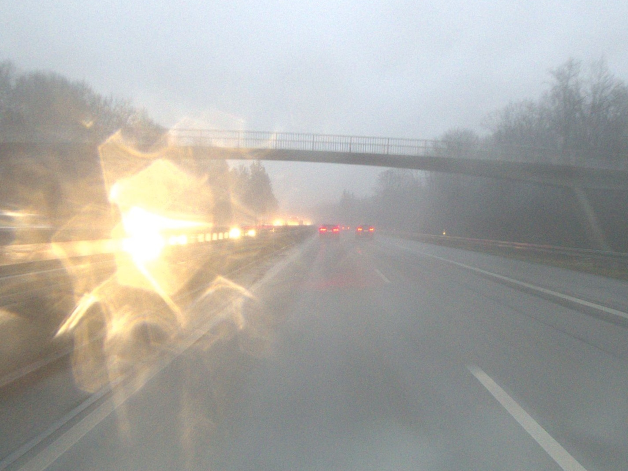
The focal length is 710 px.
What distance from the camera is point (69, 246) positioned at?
37.3 feet

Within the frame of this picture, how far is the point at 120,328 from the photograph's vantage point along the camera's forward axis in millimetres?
9937

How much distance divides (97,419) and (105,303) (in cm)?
592

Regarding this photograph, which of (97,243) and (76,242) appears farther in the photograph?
(97,243)

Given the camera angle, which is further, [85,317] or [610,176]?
[610,176]

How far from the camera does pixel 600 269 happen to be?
25.7 metres

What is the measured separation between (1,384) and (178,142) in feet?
122

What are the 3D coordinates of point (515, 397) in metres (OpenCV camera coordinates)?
(1.85, 1.41, 6.47)

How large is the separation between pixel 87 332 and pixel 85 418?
3.59 meters

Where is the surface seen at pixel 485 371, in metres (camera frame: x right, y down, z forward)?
(1.85, 1.40, 7.62)

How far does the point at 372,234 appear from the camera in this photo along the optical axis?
7584cm

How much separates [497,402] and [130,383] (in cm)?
341

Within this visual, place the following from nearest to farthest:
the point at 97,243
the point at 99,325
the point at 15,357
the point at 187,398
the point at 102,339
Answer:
the point at 187,398, the point at 15,357, the point at 102,339, the point at 99,325, the point at 97,243

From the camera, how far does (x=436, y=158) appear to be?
138ft

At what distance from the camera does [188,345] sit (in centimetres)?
929

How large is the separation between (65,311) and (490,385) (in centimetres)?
591

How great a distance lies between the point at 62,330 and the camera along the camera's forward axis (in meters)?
8.90

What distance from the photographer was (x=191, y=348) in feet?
29.6

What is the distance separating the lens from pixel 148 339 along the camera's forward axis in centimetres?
968

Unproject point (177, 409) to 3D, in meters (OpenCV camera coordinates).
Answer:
(-1.12, 1.36, 5.96)

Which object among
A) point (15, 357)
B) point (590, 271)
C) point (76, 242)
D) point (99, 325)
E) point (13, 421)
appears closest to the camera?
point (13, 421)

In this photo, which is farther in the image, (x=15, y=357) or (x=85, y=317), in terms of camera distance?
(x=85, y=317)

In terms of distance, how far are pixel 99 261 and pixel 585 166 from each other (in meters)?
35.5
